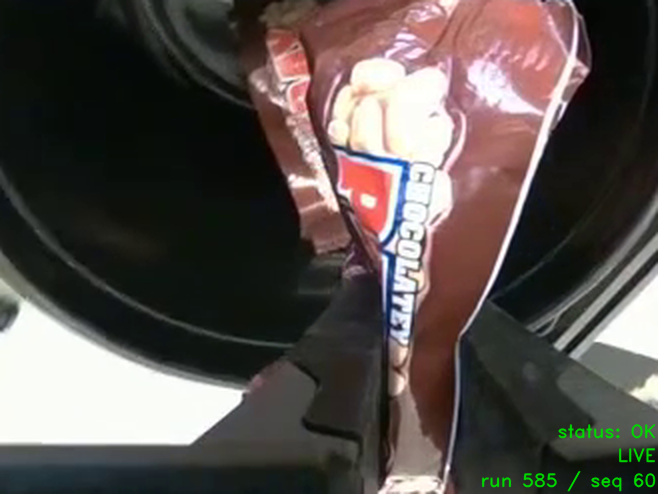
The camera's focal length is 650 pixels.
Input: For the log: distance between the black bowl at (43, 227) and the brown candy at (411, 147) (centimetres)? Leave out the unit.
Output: 9.7
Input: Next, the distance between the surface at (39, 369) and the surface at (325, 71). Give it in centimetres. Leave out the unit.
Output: 156.2
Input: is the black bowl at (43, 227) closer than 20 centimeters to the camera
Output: Yep
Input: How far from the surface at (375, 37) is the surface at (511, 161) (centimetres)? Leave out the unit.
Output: 2.4
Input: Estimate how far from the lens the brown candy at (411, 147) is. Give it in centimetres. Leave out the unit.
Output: 8.5
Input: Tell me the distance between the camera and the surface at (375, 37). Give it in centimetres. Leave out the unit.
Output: 8.5
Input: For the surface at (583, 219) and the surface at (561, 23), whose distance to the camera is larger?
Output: surface at (583, 219)
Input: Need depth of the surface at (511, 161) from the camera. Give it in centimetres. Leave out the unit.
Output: 8.4
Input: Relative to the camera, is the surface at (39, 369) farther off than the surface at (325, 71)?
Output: Yep
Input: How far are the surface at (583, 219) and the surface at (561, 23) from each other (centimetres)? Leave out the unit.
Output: 8.1
